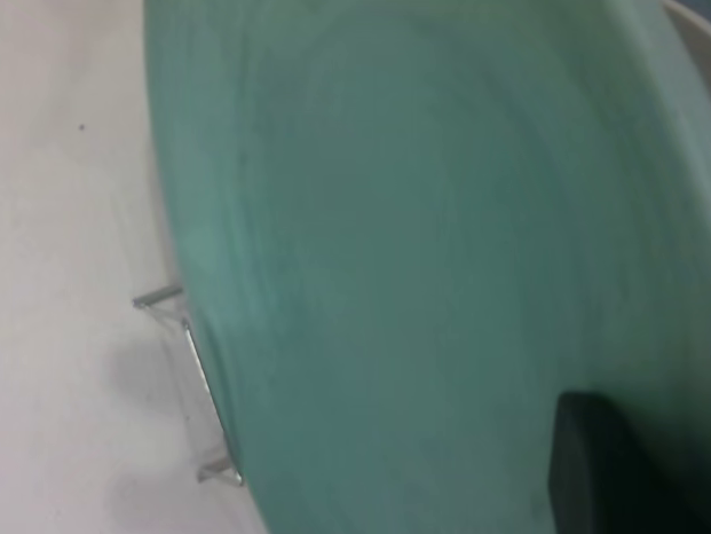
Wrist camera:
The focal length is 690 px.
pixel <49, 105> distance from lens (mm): 319
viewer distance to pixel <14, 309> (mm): 305
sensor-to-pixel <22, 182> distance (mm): 312
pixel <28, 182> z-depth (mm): 313
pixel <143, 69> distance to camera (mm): 335
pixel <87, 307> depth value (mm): 316
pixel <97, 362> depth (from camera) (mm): 315
